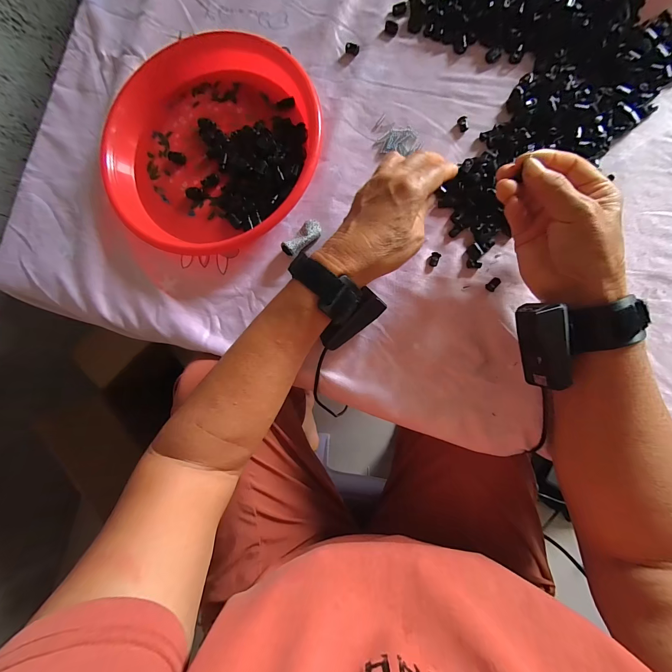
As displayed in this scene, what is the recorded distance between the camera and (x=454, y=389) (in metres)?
0.308

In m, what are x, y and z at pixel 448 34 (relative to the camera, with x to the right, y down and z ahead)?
(0.123, -0.330, 0.336)

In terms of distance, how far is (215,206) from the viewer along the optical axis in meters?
0.357

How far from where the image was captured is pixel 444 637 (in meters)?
0.207

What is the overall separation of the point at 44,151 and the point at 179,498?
475 mm

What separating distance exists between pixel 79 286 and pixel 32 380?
17.61 inches

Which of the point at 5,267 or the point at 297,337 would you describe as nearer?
the point at 297,337

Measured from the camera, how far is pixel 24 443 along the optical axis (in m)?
0.639

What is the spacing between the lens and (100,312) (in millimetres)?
362

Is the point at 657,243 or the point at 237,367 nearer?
the point at 237,367

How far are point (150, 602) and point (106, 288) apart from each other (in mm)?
326

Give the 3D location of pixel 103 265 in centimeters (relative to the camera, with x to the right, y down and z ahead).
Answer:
(-27.7, -8.4, 36.5)

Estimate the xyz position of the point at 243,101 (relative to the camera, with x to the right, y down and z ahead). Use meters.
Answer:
(-0.111, -0.282, 0.369)

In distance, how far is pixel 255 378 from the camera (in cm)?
25.3

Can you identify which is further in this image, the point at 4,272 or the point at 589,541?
the point at 4,272

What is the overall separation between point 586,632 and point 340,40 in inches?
22.86

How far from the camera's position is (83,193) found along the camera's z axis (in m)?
0.381

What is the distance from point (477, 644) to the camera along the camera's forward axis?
0.194 m

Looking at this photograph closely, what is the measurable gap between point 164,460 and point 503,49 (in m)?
0.519

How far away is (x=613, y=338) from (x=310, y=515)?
34.9cm

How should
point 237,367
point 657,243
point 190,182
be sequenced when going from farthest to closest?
point 190,182, point 657,243, point 237,367

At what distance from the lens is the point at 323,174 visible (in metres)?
0.346

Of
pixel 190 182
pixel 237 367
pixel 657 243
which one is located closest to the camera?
pixel 237 367
